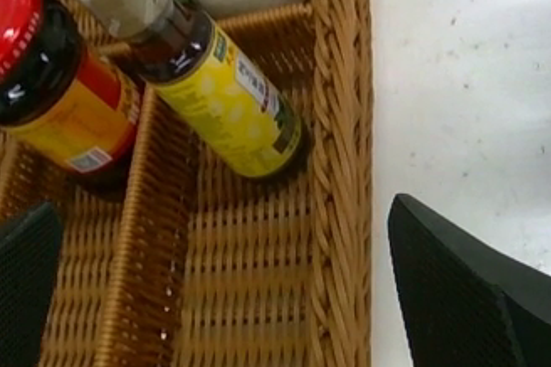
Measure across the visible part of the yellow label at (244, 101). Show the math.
Actual size ≈ 3.8 cm
Endpoints: (205, 140), (266, 80)
Apparent size = √((266 − 205)² + (140 − 80)²) = 86 px
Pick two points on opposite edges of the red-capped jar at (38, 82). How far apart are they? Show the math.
Actual size ≈ 5.5 cm
Endpoints: (7, 130), (75, 26)
Apparent size = √((75 − 7)² + (130 − 26)²) = 124 px
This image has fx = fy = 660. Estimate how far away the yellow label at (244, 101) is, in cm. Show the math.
Distance = focal length × actual size / apparent size = 660 × 3.8 / 86 = 29.2 cm
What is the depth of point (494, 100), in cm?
31.8
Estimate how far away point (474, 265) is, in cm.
9.9
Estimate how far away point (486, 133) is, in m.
0.31
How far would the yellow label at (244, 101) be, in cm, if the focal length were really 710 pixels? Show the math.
Distance = focal length × actual size / apparent size = 710 × 3.8 / 86 = 31.4 cm
